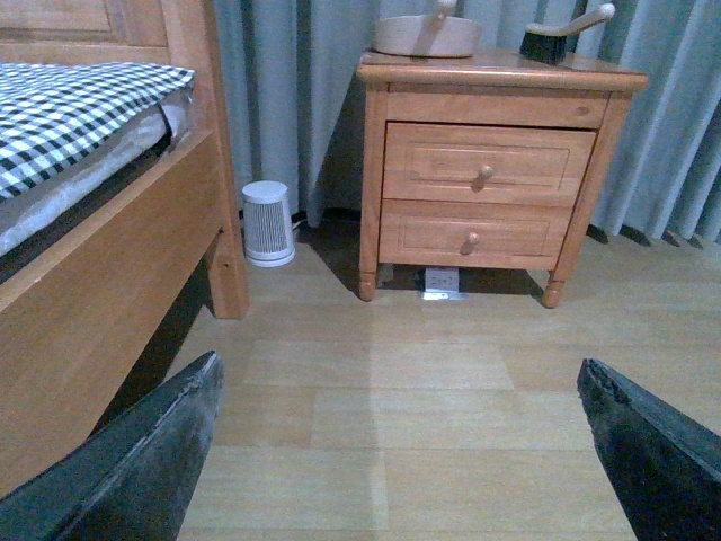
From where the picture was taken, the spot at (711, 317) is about 1.002 m away.
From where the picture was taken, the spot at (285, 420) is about 0.734 m away.
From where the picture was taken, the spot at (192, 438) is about 0.086 m away.
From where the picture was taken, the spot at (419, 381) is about 0.816 m away.
